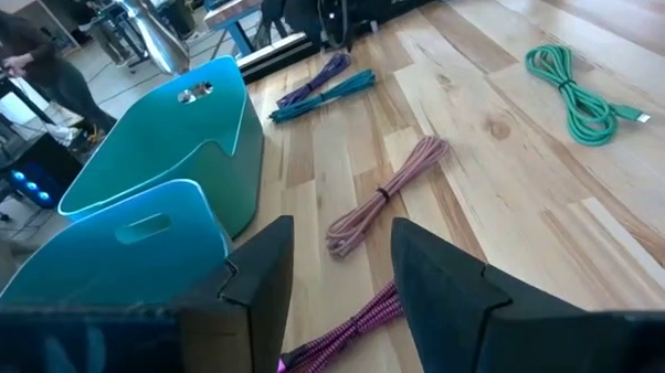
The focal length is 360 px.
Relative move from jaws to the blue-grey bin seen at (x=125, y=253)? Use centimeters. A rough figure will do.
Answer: left 19 cm, down 13 cm, forward 20 cm
